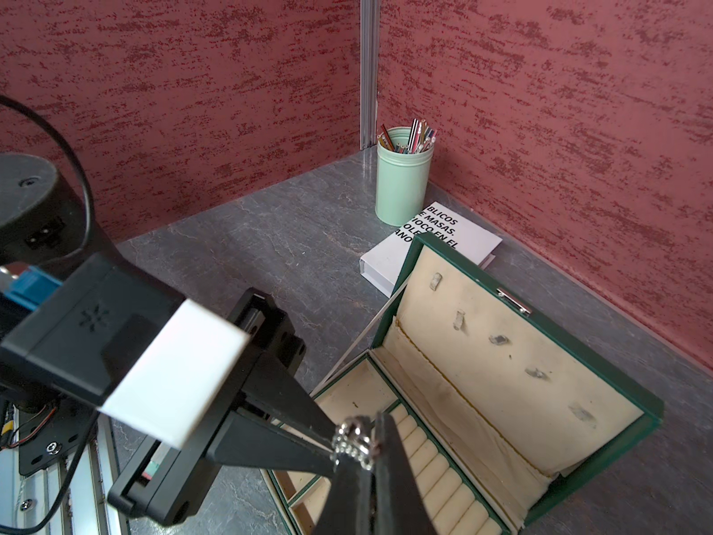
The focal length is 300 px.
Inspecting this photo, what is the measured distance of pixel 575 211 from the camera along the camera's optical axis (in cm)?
51.3

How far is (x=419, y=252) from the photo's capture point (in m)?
0.330

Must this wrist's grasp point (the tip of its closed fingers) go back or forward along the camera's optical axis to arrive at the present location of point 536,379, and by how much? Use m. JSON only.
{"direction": "forward", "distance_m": 0.173}

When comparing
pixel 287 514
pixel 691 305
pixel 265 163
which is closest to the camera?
pixel 287 514

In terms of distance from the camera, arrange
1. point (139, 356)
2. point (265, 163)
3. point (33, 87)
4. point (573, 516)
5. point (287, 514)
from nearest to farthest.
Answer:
point (139, 356)
point (287, 514)
point (573, 516)
point (33, 87)
point (265, 163)

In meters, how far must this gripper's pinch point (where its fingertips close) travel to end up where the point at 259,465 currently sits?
0.068

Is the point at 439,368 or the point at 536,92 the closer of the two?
the point at 439,368

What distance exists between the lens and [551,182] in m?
0.526

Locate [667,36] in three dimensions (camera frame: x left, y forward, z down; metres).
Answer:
(-0.377, 0.340, -0.260)

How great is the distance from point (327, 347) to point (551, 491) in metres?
0.304

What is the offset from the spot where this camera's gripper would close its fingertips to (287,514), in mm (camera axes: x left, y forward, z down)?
(69, 194, 168)

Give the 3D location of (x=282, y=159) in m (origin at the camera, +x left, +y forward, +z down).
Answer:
(0.191, 0.785, -0.264)

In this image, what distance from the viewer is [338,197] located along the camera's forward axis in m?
0.702

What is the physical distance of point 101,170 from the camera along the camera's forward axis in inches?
22.69

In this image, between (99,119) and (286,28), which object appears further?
(286,28)

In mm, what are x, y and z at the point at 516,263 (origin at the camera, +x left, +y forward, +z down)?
(-311, 567, -8)

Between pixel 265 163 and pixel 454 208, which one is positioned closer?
pixel 454 208

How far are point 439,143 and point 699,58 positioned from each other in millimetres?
425

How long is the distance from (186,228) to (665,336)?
2.961ft

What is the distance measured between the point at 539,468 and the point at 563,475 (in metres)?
0.022

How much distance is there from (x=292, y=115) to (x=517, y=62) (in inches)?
19.41

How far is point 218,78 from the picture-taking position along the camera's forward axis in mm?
600

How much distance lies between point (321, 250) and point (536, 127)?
0.441 meters

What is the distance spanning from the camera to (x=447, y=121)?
0.654 metres

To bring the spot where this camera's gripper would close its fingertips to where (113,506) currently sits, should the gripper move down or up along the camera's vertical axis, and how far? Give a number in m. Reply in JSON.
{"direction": "down", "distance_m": 0.040}

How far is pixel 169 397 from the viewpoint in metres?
0.077

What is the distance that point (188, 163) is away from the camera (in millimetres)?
658
